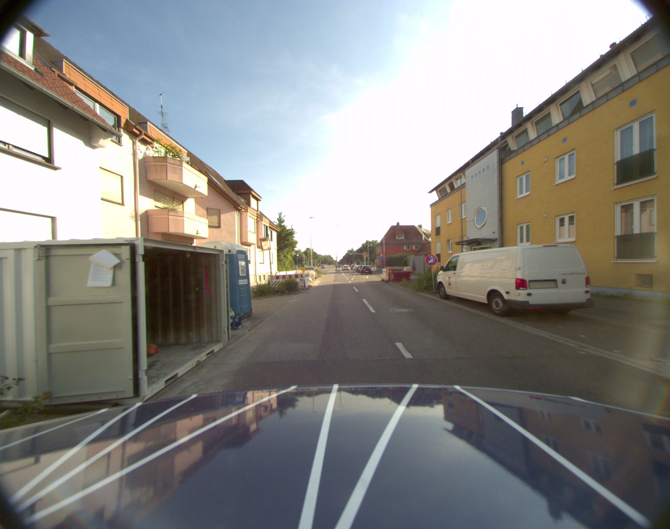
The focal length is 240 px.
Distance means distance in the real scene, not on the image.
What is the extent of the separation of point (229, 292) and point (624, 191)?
551 inches

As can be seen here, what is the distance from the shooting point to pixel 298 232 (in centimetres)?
3816

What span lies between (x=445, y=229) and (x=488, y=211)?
7.25 metres

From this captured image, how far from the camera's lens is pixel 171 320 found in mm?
4500

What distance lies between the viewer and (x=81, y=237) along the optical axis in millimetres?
7344

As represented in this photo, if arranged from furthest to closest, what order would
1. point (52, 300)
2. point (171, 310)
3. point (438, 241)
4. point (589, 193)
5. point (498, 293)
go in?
point (438, 241) → point (589, 193) → point (498, 293) → point (171, 310) → point (52, 300)

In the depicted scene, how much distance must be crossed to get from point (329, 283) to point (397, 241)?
3528cm

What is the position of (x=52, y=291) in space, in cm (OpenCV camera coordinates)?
(-296, 25, 245)

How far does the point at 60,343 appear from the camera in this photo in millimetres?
2452

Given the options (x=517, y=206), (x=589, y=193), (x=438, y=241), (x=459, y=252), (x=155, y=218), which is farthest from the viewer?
(x=438, y=241)

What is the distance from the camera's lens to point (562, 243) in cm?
1103

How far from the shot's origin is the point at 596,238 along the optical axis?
9511 mm

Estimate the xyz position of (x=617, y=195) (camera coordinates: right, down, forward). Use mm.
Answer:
(10485, -2671, 8781)

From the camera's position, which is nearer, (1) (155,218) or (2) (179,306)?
(2) (179,306)

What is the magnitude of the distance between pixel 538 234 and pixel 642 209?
397 centimetres

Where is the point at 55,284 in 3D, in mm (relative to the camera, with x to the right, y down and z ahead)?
(-2936, 175, 2456)

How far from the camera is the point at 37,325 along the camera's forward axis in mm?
2426

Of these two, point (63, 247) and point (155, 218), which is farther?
point (155, 218)

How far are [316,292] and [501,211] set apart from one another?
12.7 m

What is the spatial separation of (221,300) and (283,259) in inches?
1285

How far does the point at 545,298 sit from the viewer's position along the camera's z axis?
5644mm

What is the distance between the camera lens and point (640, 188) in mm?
8120

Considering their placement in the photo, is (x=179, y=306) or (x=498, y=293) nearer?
(x=179, y=306)
